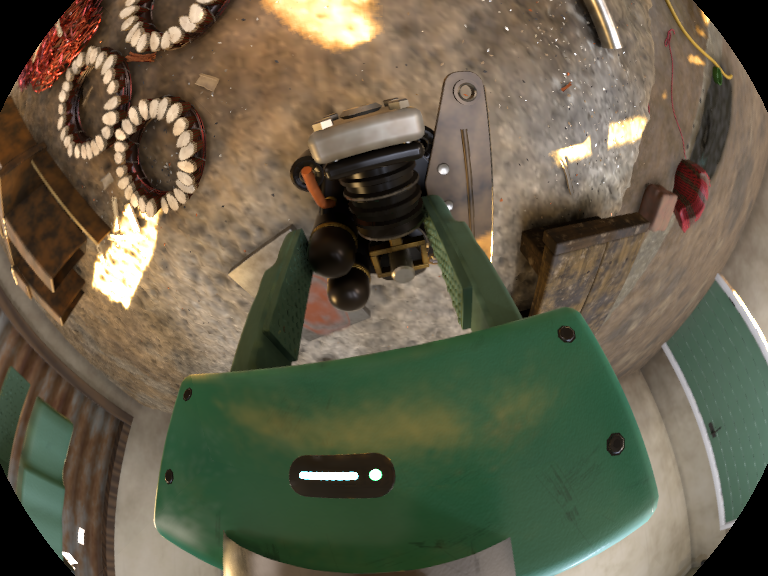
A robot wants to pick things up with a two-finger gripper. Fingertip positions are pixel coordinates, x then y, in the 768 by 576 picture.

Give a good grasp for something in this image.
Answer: [[146, 92], [156, 131]]

